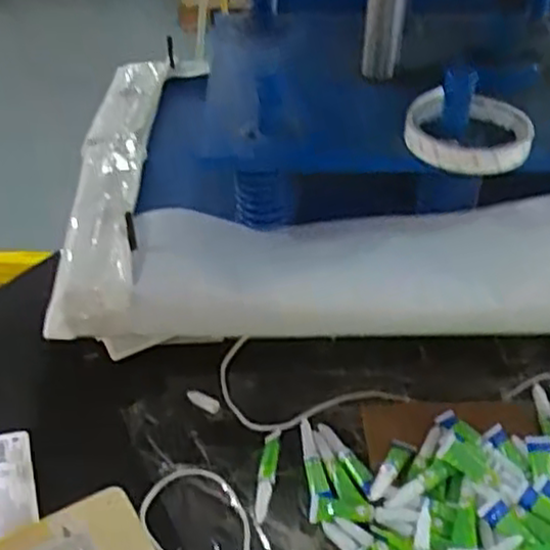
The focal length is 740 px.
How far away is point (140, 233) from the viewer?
54.5 cm

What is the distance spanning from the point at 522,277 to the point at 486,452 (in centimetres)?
15.0

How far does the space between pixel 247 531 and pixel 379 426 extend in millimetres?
151

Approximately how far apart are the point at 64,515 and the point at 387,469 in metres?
0.245

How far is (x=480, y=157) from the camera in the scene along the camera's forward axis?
510 millimetres

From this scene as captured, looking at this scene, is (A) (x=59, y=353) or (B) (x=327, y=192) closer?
(B) (x=327, y=192)

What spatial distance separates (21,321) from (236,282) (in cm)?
30.1

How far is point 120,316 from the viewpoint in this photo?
0.538m

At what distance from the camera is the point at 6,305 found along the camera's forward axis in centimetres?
74.3

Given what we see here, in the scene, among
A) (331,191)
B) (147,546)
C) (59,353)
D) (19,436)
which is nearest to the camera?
(147,546)

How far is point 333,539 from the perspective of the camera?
1.786ft

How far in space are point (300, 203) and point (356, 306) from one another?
95 mm

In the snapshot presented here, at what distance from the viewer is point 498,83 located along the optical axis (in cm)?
60.0

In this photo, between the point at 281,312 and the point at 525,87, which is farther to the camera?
the point at 525,87

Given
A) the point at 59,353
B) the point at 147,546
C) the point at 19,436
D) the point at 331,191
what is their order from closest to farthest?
the point at 147,546 < the point at 331,191 < the point at 19,436 < the point at 59,353

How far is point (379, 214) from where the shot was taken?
569 millimetres

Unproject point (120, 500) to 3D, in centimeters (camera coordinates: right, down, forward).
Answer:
(-11.3, 16.4, 53.0)

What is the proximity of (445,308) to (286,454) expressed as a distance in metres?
0.189

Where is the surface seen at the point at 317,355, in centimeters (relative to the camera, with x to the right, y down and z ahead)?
(4.0, 7.6, 69.1)

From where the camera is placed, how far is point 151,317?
0.539 m

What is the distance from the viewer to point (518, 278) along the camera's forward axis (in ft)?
1.701

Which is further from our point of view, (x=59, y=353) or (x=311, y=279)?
(x=59, y=353)

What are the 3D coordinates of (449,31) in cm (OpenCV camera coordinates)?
(16.3, -22.8, 69.6)
